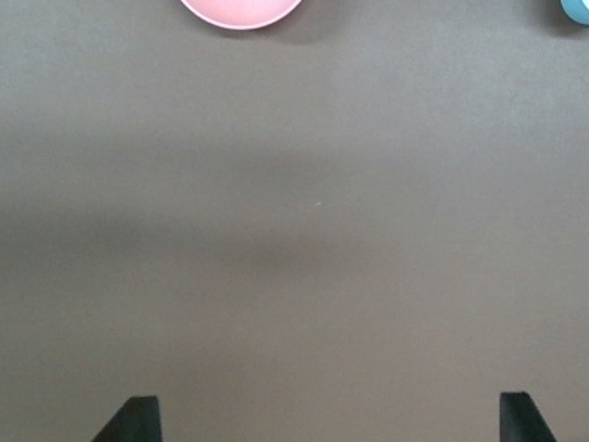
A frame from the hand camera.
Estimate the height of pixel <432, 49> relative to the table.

approx. 0.0 inches

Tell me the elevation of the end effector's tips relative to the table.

approx. 15.7 inches

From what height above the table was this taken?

approx. 21.7 inches

